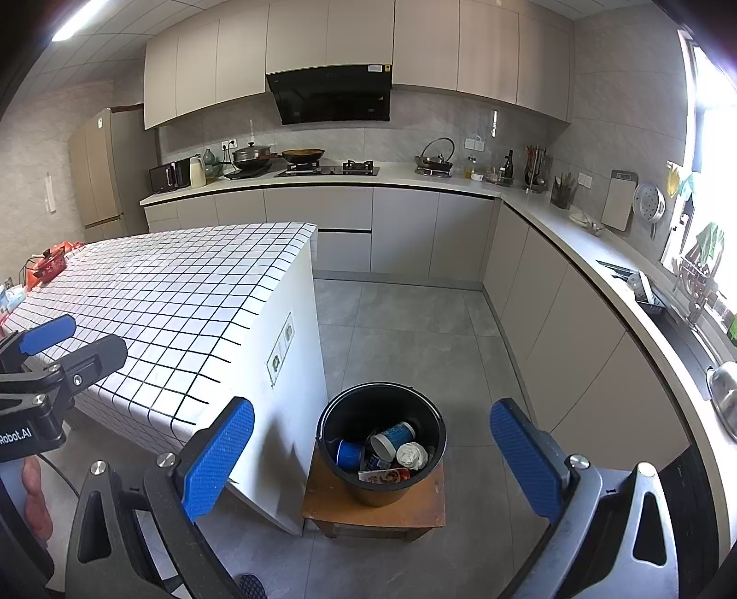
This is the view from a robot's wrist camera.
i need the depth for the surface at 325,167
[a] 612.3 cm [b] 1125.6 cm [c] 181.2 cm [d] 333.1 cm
[c] 181.2 cm
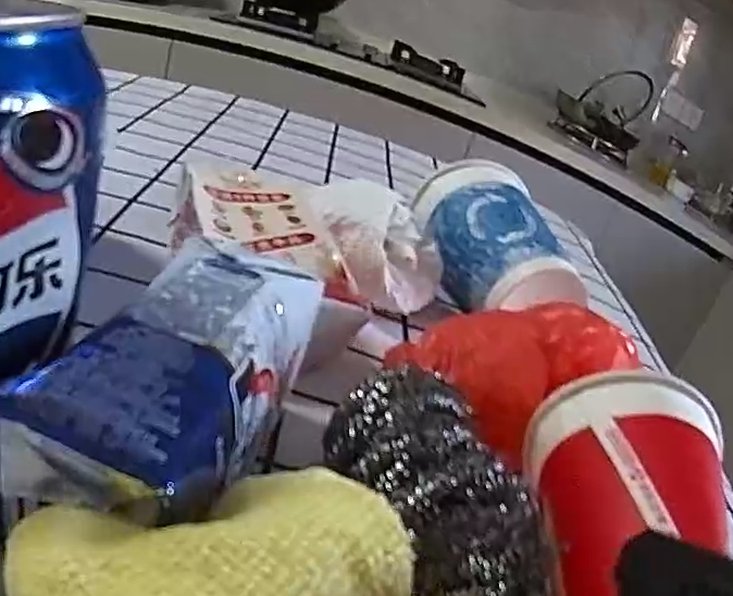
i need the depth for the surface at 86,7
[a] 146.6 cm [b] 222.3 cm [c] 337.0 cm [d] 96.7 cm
[a] 146.6 cm
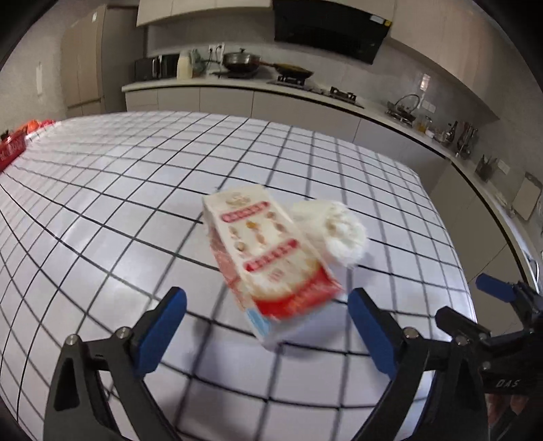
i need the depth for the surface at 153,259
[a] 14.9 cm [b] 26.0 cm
[a] 14.9 cm
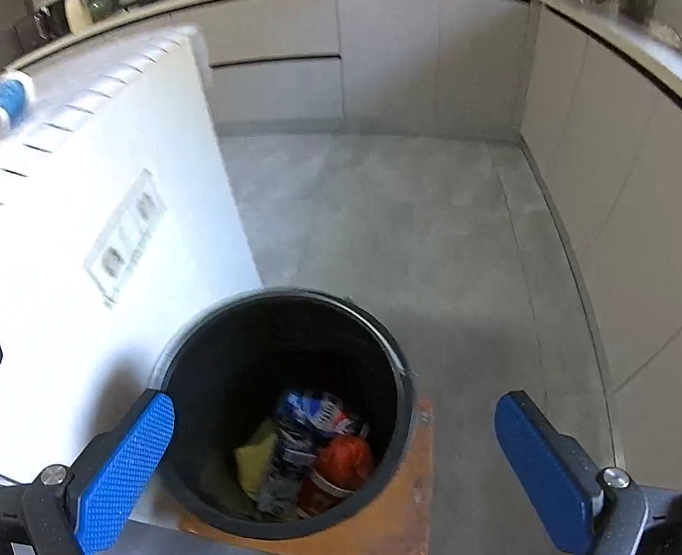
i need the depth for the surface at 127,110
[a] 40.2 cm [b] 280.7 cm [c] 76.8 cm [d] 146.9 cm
[a] 40.2 cm
